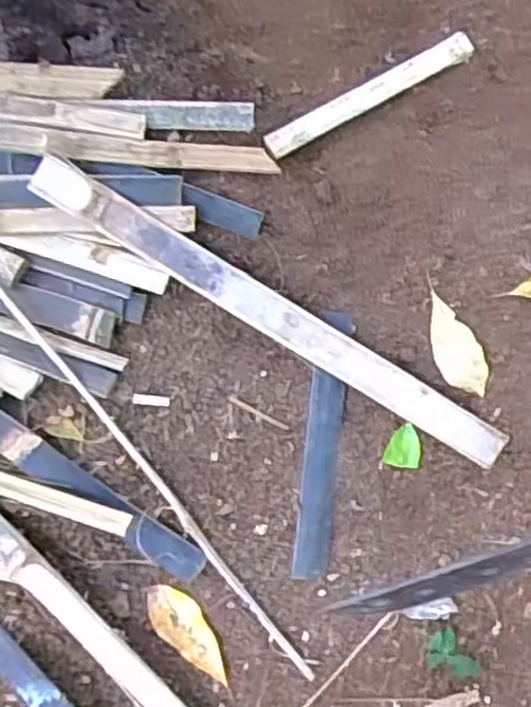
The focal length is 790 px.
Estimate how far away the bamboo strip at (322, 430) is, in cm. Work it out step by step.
Edges: (338, 312), (307, 580)
Physical size ≈ 25.0 cm
Size in the image = √((338 - 307)² + (580 - 312)²) = 270 px
Distance from the camera = focal length × physical size / size in the image = 790 × 25.0 / 270 = 73.1 cm
